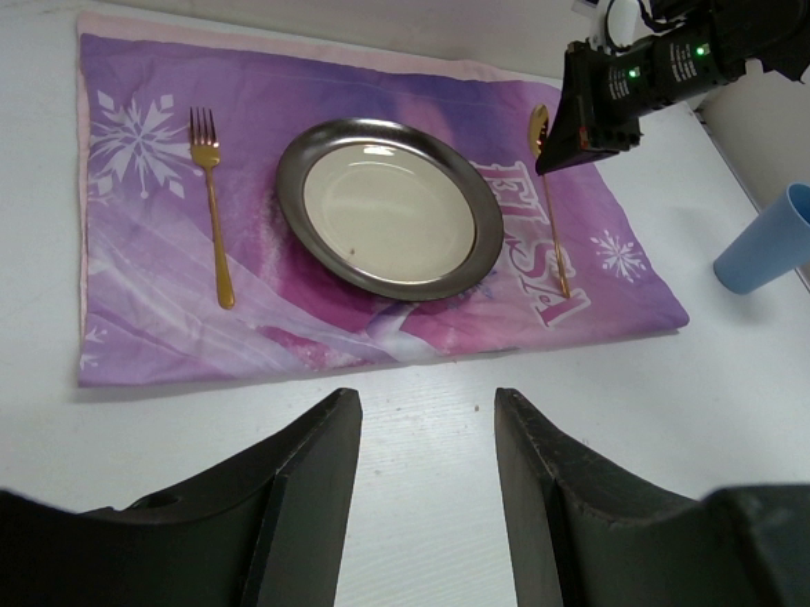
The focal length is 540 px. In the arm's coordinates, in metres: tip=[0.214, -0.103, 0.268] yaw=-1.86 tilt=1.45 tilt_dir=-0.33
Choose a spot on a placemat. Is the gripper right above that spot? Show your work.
Placemat: at (155, 323)
Where the gripper would land: (306, 560)
Offset right in the picture ≈ -0.132 m
Offset up in the picture ≈ 0.157 m
Picture right, in the arm's axes = (cos(yaw), sin(yaw)) = (cos(-1.86), sin(-1.86)) = (-0.285, -0.958)
Picture up, in the arm's axes = (-sin(yaw), cos(yaw)) = (0.958, -0.285)
Move = offset right × picture right + offset up × picture up = -0.132 × (-0.285, -0.958) + 0.157 × (0.958, -0.285) = (0.188, 0.082) m
Target = tip + move = (0.214, -0.103) + (0.188, 0.082) = (0.402, -0.021) m
Distance to move = √(0.188² + 0.082²) = 0.205 m
Lined up (within 0.02 m)? 0.205 ≥ 0.02, so no
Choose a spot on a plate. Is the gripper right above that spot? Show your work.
Plate: at (378, 199)
Where the gripper would land: (306, 560)
Offset right in the picture ≈ 0.026 m
Offset up in the picture ≈ 0.333 m
Picture right, in the arm's axes = (cos(yaw), sin(yaw)) = (cos(-1.86), sin(-1.86)) = (-0.285, -0.958)
Picture up, in the arm's axes = (-sin(yaw), cos(yaw)) = (0.958, -0.285)
Move = offset right × picture right + offset up × picture up = 0.026 × (-0.285, -0.958) + 0.333 × (0.958, -0.285) = (0.312, -0.120) m
Target = tip + move = (0.214, -0.103) + (0.312, -0.120) = (0.526, -0.223) m
Distance to move = √(0.312² + (-0.120)²) = 0.334 m
Lined up (within 0.02 m)? 0.334 ≥ 0.02, so no
